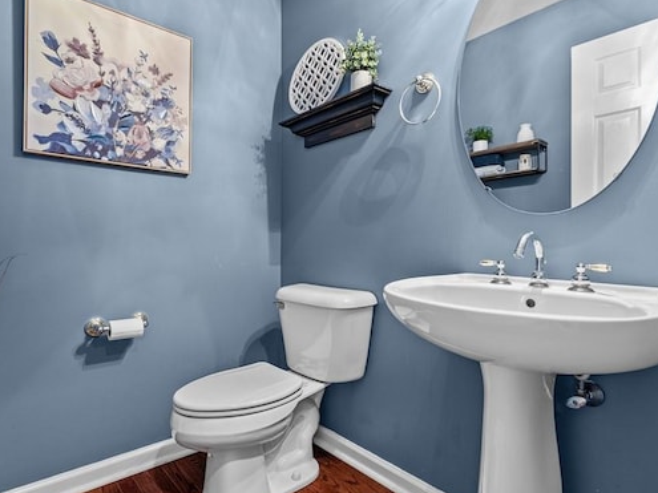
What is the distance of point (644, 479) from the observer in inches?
39.2

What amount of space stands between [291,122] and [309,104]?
0.36 feet

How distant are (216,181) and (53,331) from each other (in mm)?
867

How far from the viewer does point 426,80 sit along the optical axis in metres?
1.41

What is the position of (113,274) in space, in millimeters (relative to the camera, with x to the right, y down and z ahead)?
(-832, 108, 1518)

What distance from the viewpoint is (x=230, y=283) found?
186cm

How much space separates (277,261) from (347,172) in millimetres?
610

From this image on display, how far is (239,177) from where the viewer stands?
189 centimetres

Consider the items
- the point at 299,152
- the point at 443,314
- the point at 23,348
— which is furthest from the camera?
the point at 299,152

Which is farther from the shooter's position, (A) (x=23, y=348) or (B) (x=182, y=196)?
(B) (x=182, y=196)

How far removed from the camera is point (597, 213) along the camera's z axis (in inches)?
41.9

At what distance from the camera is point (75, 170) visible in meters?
1.43

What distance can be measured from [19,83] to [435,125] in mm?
1404

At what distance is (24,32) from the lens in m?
1.32

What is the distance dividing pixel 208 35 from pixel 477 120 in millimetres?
1234

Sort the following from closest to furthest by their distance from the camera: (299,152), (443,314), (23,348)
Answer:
(443,314), (23,348), (299,152)

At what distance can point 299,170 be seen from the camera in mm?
1942

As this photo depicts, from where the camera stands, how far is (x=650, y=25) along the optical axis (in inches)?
39.3

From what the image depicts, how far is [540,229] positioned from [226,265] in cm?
126

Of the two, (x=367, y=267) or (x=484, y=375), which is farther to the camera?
(x=367, y=267)

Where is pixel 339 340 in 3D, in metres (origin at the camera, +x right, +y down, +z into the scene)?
(0.04, 0.36, 1.53)

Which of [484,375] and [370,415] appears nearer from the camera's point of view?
[484,375]

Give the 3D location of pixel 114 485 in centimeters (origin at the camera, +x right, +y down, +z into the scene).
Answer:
(-82, 91, 148)
